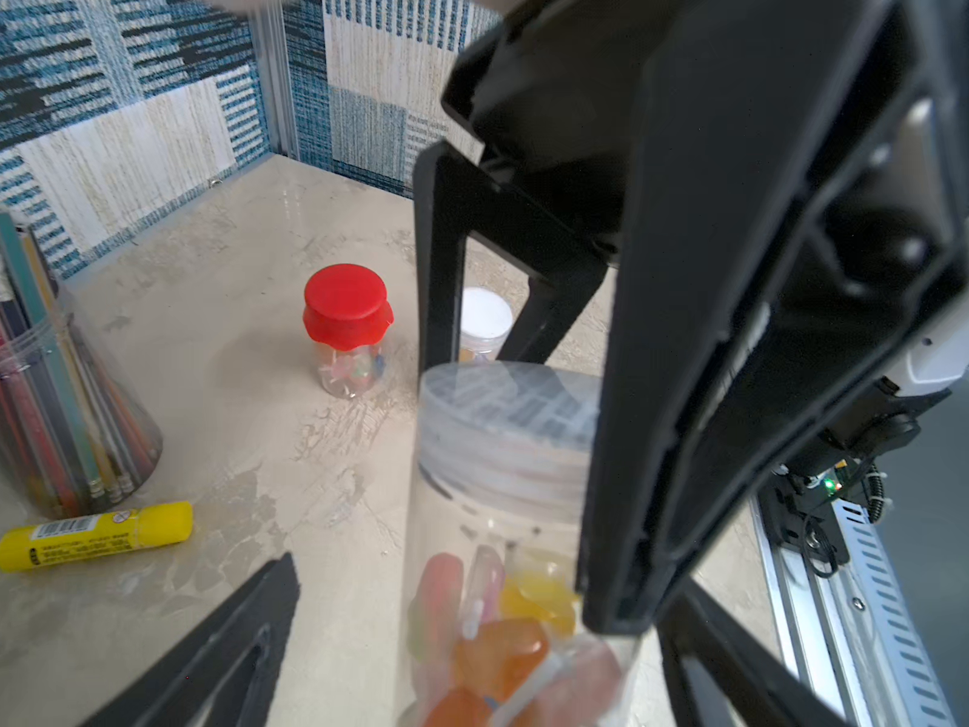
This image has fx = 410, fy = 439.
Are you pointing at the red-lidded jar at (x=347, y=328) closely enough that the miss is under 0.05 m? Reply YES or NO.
NO
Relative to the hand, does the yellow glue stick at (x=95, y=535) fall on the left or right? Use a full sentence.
Relative to the gripper, the yellow glue stick at (x=95, y=535) is on the left.
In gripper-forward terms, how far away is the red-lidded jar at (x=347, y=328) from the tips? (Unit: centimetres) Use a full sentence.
The approach depth from the fingertips to the red-lidded jar at (x=347, y=328) is about 22.8 cm.
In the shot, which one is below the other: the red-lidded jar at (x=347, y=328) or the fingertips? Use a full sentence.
The fingertips appear below the red-lidded jar at (x=347, y=328) in the shot.
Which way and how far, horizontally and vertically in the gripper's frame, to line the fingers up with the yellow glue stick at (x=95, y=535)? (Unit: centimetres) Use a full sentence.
To line the gripper up with the yellow glue stick at (x=95, y=535) in its own frame, it should move 23.6 cm left and 12.2 cm down.
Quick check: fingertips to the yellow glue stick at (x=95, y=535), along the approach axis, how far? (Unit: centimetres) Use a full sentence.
The forward offset of the yellow glue stick at (x=95, y=535) from the gripper's fingertips along the approach axis is 11.6 cm.
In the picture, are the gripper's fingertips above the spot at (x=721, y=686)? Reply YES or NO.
YES.
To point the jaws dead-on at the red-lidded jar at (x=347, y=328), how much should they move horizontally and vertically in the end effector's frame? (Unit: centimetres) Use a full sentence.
In the gripper's frame, pointing the fingers straight at the red-lidded jar at (x=347, y=328) calls for a shift of 9.9 cm left and 3.9 cm down.
